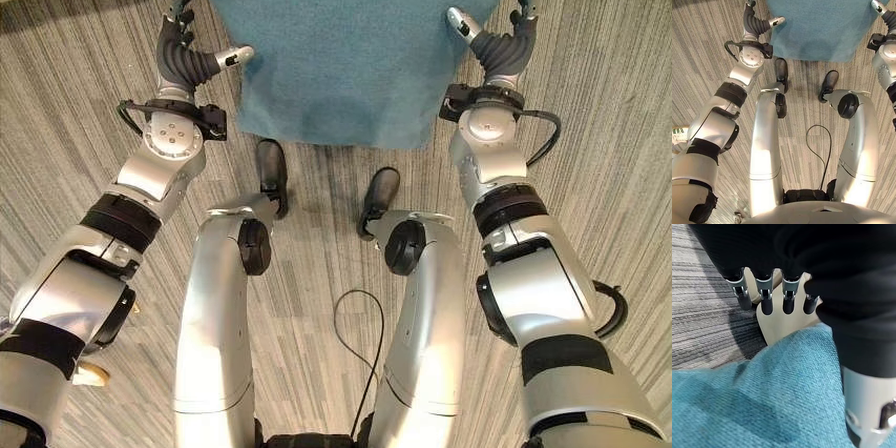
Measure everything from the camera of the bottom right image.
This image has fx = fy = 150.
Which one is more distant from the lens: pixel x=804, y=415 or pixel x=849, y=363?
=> pixel x=804, y=415
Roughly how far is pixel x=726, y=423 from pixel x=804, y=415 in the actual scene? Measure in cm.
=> 5.0
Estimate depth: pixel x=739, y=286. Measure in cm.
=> 14.9
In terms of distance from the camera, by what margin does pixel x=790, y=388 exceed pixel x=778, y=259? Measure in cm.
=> 2.2
